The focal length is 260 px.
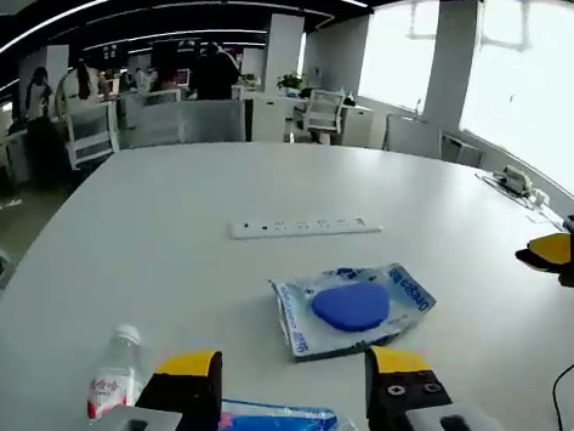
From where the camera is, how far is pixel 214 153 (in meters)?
0.80

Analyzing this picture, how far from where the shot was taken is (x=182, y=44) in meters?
2.48

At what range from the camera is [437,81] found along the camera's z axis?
238.8 centimetres

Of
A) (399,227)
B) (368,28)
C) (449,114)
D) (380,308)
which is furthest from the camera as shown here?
(368,28)

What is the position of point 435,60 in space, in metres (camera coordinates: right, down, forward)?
(1.777, -1.968, 2.340)

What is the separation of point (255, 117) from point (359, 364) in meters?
3.04

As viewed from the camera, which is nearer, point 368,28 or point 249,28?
point 368,28

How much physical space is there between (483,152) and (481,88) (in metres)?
0.73

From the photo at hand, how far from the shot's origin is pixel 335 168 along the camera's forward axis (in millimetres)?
781

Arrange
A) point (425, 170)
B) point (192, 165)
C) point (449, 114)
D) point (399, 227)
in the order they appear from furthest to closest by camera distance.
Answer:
point (449, 114) → point (425, 170) → point (192, 165) → point (399, 227)

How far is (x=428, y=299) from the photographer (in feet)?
0.98

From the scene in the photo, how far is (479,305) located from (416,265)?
14.1cm

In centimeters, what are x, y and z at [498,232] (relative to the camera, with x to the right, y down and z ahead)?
(62.5, 3.3, 57.0)

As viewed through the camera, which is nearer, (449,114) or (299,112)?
(449,114)

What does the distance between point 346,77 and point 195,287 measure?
5.08 meters

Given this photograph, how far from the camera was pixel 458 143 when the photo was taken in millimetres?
1842

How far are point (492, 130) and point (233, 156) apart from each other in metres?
2.52

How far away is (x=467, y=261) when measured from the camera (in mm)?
428

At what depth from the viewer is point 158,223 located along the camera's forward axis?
1.426 ft

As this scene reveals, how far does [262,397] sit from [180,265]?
0.23 meters

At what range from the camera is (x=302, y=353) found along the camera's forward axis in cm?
23.9

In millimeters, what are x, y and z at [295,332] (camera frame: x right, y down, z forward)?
(9, 128, 262)

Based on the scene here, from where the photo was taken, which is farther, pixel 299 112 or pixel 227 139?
pixel 299 112
